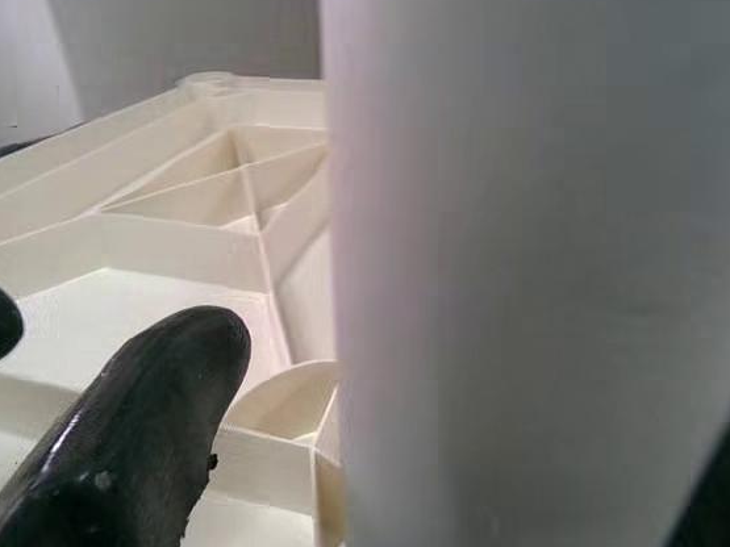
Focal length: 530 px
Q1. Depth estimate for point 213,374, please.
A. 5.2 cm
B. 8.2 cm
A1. B

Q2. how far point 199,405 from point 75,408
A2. 1.7 cm

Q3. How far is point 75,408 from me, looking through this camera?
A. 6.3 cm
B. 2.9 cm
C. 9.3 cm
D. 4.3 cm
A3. A

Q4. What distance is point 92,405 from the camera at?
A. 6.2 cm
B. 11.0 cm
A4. A

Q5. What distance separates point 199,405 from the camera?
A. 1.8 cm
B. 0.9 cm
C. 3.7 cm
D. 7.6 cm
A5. D

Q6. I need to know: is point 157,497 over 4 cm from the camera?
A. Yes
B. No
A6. A

